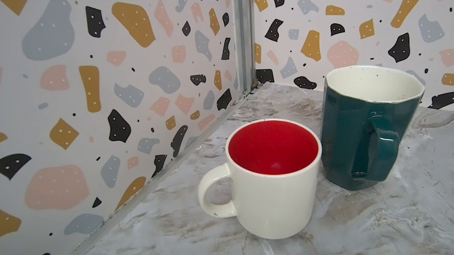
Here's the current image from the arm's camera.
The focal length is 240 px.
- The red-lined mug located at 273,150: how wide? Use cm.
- The red-lined mug located at 273,150 is approximately 8.2 cm in width.
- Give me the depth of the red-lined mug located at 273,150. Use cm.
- The depth of the red-lined mug located at 273,150 is 25.3 cm.
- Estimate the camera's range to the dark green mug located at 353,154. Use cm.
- The dark green mug located at 353,154 is at a depth of 23.1 cm.
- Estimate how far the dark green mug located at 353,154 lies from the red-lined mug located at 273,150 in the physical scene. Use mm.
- Between the red-lined mug located at 273,150 and the dark green mug located at 353,154, the distance is 78 mm.
